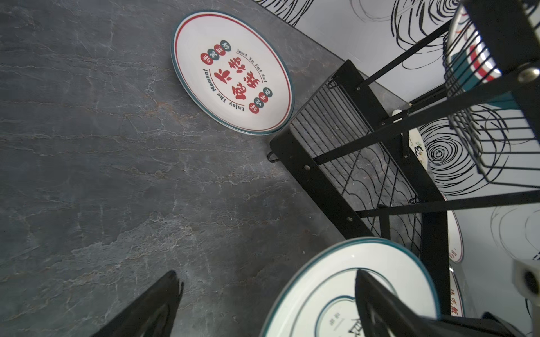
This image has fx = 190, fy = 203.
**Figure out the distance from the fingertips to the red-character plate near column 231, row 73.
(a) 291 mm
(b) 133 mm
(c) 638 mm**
(a) 291 mm

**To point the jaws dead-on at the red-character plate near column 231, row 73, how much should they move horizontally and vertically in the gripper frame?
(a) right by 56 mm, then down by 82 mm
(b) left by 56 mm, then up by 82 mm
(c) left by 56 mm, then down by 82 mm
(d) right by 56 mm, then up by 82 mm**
(b) left by 56 mm, then up by 82 mm

